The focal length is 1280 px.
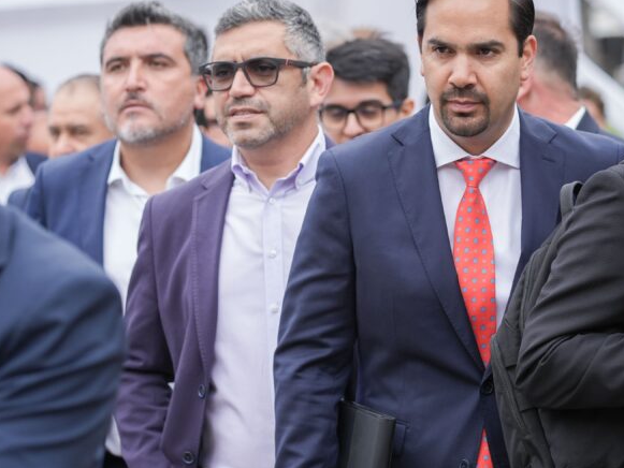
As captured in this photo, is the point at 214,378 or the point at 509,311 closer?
the point at 509,311

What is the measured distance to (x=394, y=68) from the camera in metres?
5.61

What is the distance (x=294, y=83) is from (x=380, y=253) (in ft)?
3.20

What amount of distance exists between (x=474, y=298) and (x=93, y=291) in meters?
1.37

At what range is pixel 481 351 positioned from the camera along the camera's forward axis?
3.62 m

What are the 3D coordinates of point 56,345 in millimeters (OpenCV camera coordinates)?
(-498, 217, 2500)

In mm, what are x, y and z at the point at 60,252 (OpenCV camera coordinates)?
(-517, 39, 2632)

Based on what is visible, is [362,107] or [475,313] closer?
[475,313]

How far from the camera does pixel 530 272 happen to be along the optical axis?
347 centimetres

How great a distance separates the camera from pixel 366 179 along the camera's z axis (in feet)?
12.3

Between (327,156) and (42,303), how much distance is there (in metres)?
1.49

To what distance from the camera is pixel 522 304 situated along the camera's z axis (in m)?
3.45

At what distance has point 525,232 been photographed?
366cm

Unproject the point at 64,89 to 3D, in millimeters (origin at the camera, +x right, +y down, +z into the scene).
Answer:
(-1376, -804, 7106)

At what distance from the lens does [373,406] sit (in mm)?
3722

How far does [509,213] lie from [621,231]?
1.76ft

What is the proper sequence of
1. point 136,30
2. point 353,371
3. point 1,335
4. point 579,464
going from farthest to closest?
point 136,30, point 353,371, point 579,464, point 1,335

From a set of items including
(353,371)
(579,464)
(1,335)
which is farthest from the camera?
(353,371)

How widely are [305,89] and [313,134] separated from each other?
0.16m

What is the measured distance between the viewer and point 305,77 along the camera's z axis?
4461mm

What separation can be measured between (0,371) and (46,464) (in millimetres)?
198

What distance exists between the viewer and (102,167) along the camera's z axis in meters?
5.14
